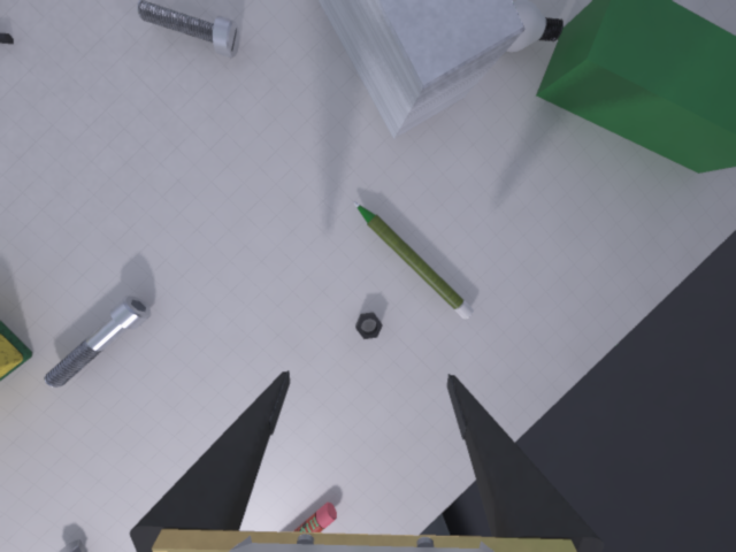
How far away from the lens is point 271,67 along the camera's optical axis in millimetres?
207

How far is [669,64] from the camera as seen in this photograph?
183 millimetres

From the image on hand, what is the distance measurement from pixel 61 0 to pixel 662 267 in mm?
431

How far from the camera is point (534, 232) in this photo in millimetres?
235

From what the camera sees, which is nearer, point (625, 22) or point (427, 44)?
point (427, 44)

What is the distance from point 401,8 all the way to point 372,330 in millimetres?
177

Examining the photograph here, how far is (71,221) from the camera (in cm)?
20.6

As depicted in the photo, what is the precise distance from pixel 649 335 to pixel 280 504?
1.541 ft

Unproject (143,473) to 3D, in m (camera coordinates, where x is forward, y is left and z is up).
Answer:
(0.228, 0.155, -0.136)

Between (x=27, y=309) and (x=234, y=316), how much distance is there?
0.13 metres

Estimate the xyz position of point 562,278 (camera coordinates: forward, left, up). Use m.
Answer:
(0.241, -0.142, -0.002)

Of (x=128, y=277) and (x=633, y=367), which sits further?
(x=633, y=367)

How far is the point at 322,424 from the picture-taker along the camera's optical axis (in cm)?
23.6

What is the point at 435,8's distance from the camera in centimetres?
14.1

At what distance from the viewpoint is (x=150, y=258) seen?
0.21 metres

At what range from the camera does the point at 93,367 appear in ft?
0.71

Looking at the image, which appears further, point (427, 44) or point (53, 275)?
point (53, 275)
